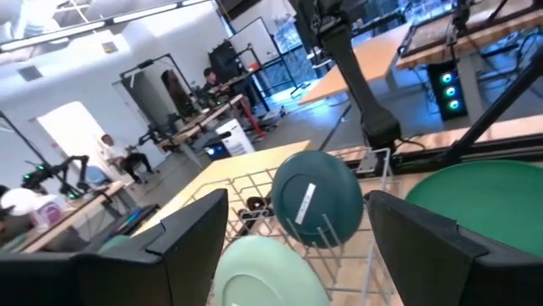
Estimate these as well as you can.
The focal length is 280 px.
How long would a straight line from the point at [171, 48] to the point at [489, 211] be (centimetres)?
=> As the crow flies, the point at [171, 48] to the point at [489, 211] is 516.8 centimetres.
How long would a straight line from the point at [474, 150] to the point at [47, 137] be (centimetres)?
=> As the crow flies, the point at [474, 150] to the point at [47, 137] is 503.0 centimetres.
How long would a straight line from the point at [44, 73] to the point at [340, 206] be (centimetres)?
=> As the crow flies, the point at [44, 73] to the point at [340, 206] is 504.5 centimetres.
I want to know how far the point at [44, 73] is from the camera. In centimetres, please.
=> As far as I can tell, the point at [44, 73] is 394.2 centimetres from the camera.
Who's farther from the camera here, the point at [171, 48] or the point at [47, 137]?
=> Ranking the point at [171, 48] and the point at [47, 137] by depth, the farther comes out as the point at [171, 48].
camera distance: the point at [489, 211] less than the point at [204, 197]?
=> Nope.
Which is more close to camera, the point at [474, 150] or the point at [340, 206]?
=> In the depth comparison of the point at [474, 150] and the point at [340, 206], the closer one is the point at [340, 206].
